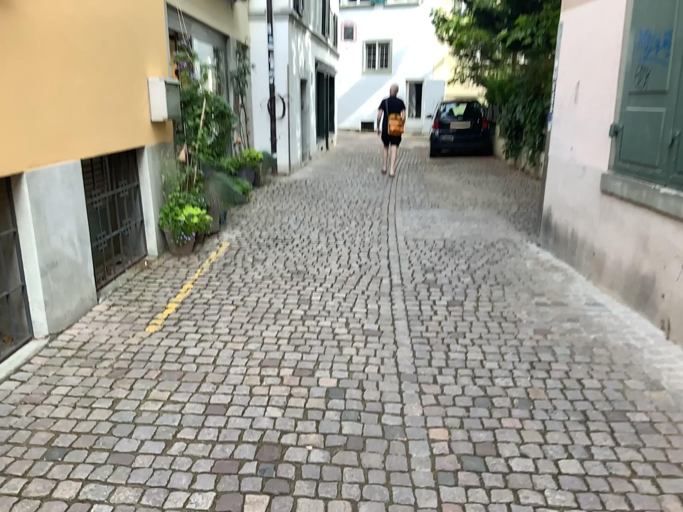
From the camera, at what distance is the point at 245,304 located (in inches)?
159

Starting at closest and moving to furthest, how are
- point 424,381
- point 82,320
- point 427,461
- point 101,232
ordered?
1. point 427,461
2. point 424,381
3. point 82,320
4. point 101,232

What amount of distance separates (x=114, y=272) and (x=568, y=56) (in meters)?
4.21

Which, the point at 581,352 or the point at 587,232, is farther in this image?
the point at 587,232

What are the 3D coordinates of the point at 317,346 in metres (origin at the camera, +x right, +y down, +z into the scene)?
(-0.11, 0.54, 3.37)

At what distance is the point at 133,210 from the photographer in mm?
4797

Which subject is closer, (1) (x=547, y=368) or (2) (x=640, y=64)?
(1) (x=547, y=368)

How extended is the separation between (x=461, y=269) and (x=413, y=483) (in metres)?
2.91

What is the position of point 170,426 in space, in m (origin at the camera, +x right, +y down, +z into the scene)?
(-0.73, 0.76, 2.52)

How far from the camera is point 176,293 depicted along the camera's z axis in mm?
4211

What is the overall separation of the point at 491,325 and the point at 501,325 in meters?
0.07

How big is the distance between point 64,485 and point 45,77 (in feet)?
7.50

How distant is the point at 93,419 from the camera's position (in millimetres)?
2562

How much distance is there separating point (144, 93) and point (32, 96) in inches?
69.9

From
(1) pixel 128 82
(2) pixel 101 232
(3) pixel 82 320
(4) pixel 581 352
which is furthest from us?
(1) pixel 128 82

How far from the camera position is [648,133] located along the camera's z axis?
368cm

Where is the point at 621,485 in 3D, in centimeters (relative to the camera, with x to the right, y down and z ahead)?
(109, 88, 217)

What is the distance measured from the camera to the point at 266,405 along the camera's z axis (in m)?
2.71

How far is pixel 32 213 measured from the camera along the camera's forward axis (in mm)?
3131

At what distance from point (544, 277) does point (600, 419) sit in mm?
2178

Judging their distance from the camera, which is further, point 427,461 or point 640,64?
point 640,64

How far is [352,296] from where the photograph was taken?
14.0ft

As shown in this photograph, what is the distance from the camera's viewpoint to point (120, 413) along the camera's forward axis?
8.58 feet
